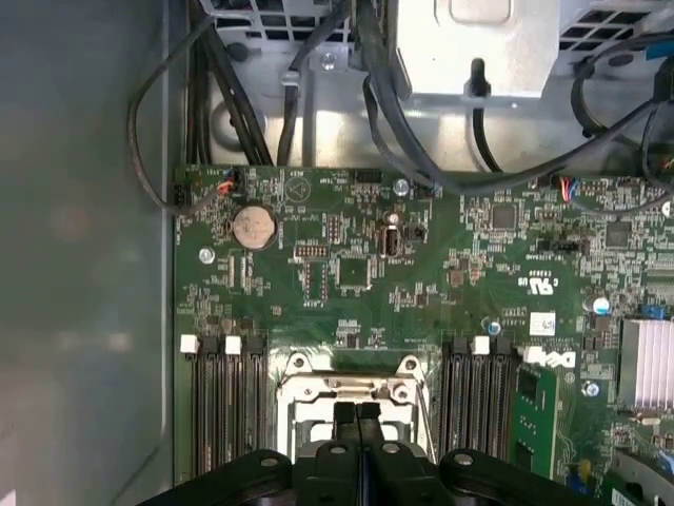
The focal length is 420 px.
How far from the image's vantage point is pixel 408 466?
0.100 metres

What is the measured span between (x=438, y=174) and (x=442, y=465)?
11.0 cm

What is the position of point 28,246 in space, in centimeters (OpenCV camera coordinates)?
(-8.0, -0.3, 10.8)

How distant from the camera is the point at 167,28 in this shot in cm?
19.1

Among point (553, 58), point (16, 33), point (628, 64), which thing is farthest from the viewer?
point (628, 64)

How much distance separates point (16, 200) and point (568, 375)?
0.238 m

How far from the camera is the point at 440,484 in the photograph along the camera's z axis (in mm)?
90

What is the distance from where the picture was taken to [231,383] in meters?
0.207

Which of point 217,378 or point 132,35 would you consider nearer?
point 132,35

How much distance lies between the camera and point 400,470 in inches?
3.87

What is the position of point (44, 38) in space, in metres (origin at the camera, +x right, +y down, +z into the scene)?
(-0.079, -0.059, 0.112)

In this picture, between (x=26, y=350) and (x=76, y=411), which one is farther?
(x=76, y=411)

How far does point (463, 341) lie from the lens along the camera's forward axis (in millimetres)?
190

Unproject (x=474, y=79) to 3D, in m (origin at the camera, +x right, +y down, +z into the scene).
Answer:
(0.041, -0.053, 0.123)

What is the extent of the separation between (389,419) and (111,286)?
0.451 feet

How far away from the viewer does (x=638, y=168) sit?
208mm

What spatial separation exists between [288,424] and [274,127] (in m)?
0.152

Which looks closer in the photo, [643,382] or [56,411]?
[56,411]

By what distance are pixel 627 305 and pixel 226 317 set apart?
201 millimetres

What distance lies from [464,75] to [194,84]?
0.487 feet

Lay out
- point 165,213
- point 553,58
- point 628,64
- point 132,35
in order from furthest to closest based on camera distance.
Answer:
1. point 628,64
2. point 165,213
3. point 132,35
4. point 553,58

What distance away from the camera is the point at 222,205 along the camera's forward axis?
8.04 inches

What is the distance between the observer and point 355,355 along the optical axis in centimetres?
20.9
